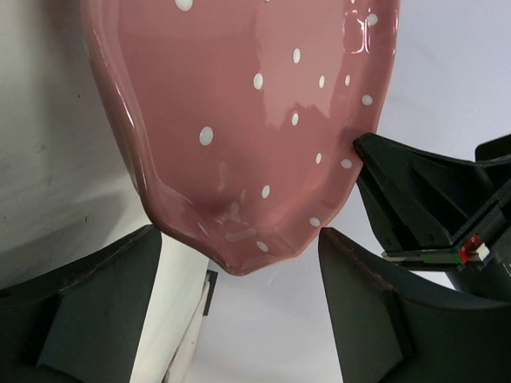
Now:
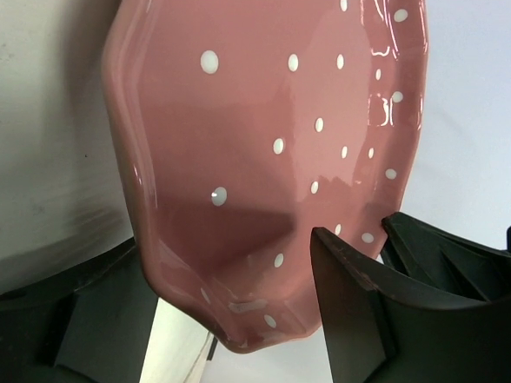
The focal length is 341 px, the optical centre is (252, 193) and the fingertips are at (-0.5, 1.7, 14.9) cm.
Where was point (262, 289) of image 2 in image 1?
[253, 218]
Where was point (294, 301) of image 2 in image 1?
[283, 227]
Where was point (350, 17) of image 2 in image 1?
out of view
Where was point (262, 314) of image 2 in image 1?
[255, 241]
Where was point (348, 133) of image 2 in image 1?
[324, 62]
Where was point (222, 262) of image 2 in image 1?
[214, 198]
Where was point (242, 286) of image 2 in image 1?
[234, 217]
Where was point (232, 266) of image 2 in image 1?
[224, 200]
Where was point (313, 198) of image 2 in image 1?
[293, 130]
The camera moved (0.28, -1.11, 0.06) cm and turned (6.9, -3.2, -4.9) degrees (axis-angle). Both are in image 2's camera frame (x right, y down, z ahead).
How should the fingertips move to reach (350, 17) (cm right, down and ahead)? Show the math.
In image 1: out of view, so can't triangulate
Depth ≈ 16.6 cm
Right of the camera ≈ 4.9 cm
Down from the camera ≈ -8.7 cm
From the fingertips = (right, down, depth) - fingertips = (4.9, -8.7, 16.6) - (-0.5, 1.7, 14.9) = (5.4, -10.4, 1.7) cm
Between the fingers? no
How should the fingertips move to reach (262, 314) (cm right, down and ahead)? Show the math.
In image 1: (255, 241)
Lens distortion: small
With the camera's turn undone = (255, 241) rotated by (-6.9, 3.2, 4.9) degrees = (268, 285)
Disparity in y = 285 - 314 = -29 px
Pixels from centre = 285 - 193 = 92 px
Depth = (focal length · move down - pixels from centre · move ahead) / disparity = (341 · (-1.11) - 92 · 0.06) / (-29) = (-378.51 - 5.52) / (-29) = -384.03 / (-29) = 13.2 cm
Right of the camera = (x - centre x) · depth / focal length = (262 - 252) · 13.2 / 341 = 0.4 cm
Down from the camera = (y - centre y) · depth / focal length = (314 - 193) · 13.2 / 341 = 4.7 cm
From the fingertips = (right, down, depth) - fingertips = (0.4, 4.7, 13.2) - (-0.5, 1.7, 14.9) = (0.9, 3.0, -1.7) cm
Between the fingers? maybe
